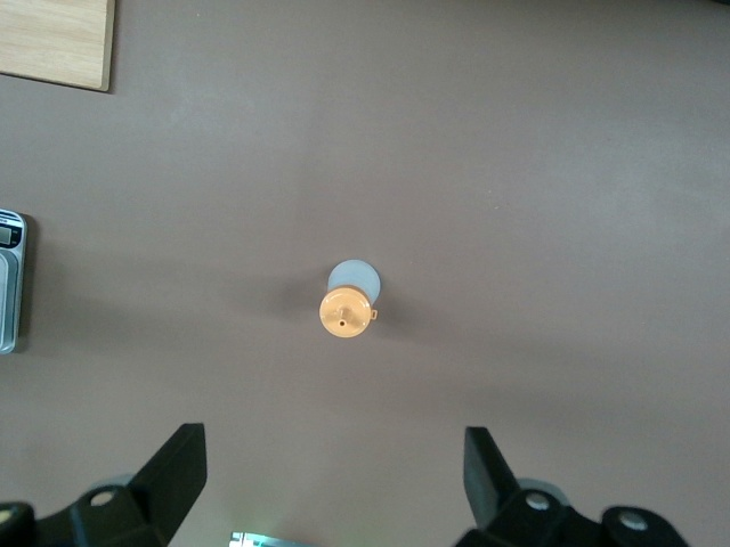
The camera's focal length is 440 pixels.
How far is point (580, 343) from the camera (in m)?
0.61
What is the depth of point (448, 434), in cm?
64.3
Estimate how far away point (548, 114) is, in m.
0.57
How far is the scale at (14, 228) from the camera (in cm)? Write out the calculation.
True size ~ 19.3 cm
Edge pixels: (13, 212), (13, 349)
Apparent size = 349 - 212 = 137 px
Depth = focal length * true size / apparent size = 440 * 19.3 / 137 = 62.0 cm
